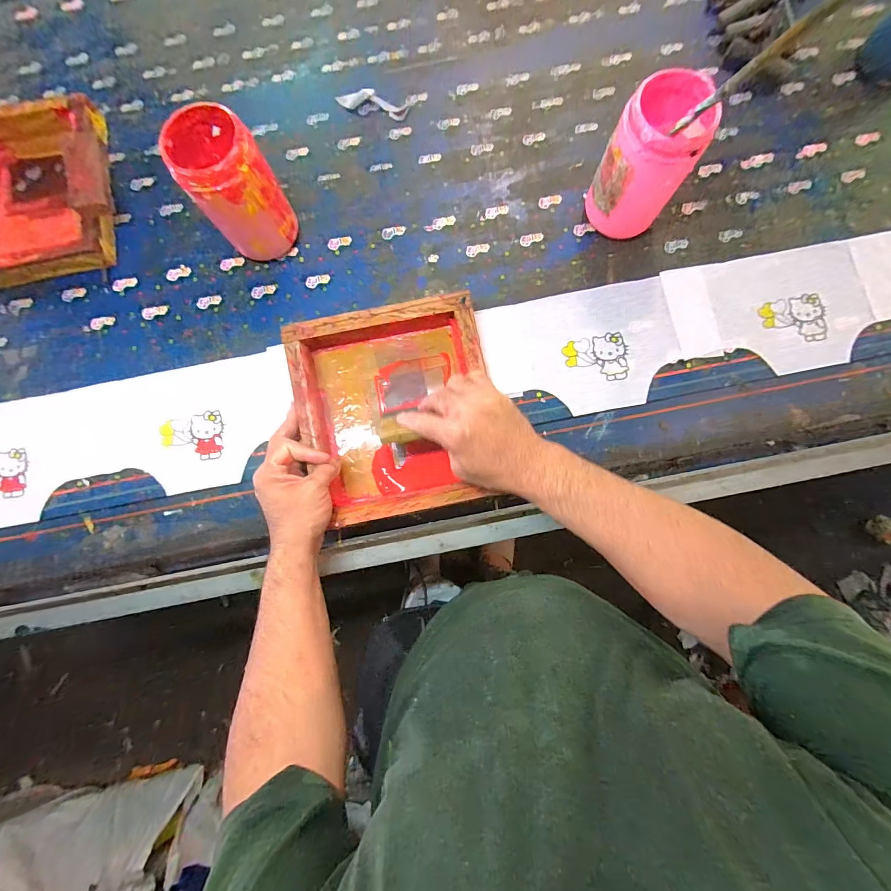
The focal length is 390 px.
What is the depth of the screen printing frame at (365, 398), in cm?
49.0
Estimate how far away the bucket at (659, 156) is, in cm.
46.4
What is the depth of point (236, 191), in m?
0.427
